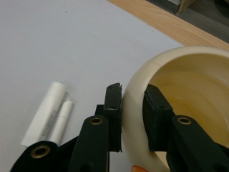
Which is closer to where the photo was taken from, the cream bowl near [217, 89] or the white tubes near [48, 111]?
cream bowl
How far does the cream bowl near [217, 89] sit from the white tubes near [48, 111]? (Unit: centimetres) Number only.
19.0
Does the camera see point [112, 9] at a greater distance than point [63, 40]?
Yes
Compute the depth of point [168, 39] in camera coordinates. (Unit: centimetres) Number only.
29.9
